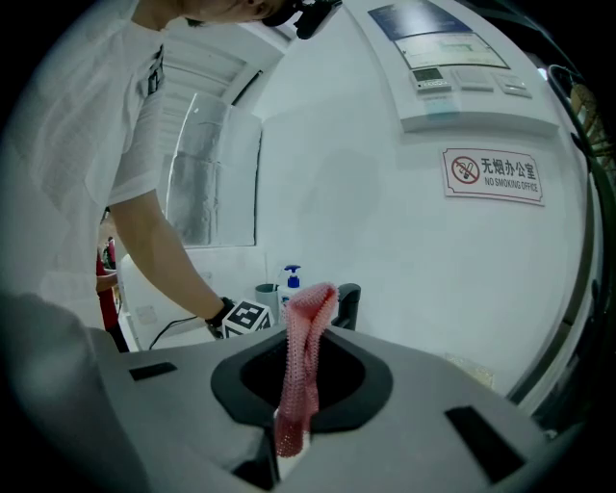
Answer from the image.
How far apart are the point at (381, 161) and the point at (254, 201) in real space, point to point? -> 531 millimeters
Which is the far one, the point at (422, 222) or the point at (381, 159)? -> the point at (381, 159)
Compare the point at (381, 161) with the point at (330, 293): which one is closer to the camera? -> the point at (330, 293)
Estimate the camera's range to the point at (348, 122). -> 352 millimeters
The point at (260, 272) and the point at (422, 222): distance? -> 577 millimeters
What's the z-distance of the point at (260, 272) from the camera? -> 592 millimeters
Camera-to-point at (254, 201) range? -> 623 millimeters
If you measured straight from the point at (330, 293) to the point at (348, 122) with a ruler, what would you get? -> 503 millimeters
